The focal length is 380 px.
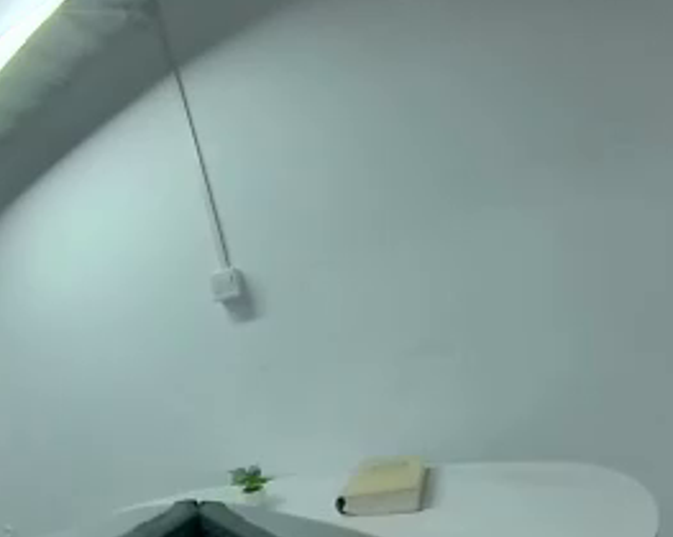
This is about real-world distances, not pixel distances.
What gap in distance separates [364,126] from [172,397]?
3.525ft

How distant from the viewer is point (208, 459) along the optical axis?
3.720 feet

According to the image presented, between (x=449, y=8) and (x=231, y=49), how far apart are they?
740 millimetres

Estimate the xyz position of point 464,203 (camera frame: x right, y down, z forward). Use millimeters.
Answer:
(335, -170, 1059)

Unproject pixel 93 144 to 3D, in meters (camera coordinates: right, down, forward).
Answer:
(-1.032, -0.595, 1.469)

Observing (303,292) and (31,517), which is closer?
(303,292)

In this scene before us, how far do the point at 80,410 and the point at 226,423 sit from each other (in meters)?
0.753

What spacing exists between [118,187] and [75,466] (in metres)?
1.264

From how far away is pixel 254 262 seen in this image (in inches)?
46.80

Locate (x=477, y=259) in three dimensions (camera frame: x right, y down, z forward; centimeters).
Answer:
(35.9, -2.6, 103.5)

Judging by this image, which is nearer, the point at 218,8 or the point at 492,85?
the point at 492,85

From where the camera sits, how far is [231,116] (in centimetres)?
128.2

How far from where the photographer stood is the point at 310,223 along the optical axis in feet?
3.805

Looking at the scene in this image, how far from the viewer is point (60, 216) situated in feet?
4.859

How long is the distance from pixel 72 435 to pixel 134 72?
1.656 metres

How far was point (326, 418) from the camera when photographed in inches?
42.06

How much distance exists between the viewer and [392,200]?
110.8cm

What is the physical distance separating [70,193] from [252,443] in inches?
54.02

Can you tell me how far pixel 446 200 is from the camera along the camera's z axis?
107.3 centimetres

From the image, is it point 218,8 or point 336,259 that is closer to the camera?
point 336,259

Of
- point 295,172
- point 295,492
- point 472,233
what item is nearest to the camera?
point 295,492

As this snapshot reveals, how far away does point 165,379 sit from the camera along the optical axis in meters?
1.217

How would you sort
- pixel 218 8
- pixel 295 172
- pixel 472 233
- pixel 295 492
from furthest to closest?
1. pixel 218 8
2. pixel 295 172
3. pixel 472 233
4. pixel 295 492
